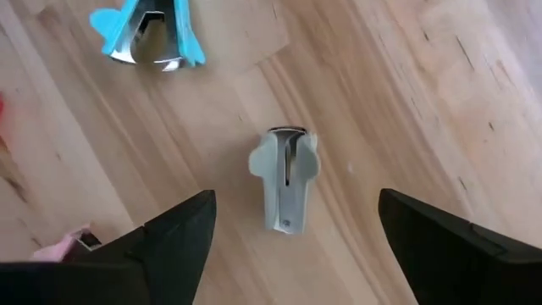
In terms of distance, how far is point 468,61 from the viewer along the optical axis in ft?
0.446

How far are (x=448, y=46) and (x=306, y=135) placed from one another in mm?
86

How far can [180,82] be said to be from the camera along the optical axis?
0.480ft

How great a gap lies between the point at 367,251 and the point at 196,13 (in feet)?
0.505

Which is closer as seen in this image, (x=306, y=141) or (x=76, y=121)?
(x=306, y=141)

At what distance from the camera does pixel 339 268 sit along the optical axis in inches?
5.66

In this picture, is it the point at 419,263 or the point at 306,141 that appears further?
the point at 306,141

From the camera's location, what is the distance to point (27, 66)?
0.503 ft

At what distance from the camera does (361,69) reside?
0.459 feet

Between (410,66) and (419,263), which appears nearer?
(419,263)

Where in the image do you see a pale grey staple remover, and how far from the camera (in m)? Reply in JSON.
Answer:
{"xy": [284, 176], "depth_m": 0.134}

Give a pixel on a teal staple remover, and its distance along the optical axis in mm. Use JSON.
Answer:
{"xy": [152, 34], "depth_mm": 145}

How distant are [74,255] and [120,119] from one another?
7.3cm

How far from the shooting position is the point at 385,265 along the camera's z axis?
5.67 inches

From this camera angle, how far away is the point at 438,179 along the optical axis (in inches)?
5.48

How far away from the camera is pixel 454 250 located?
2.71 inches

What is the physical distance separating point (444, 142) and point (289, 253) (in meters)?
0.098

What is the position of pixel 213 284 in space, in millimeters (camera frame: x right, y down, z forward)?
(-35, 73, 152)

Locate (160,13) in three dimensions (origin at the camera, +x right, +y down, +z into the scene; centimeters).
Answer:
(-5.7, -6.9, 13.3)
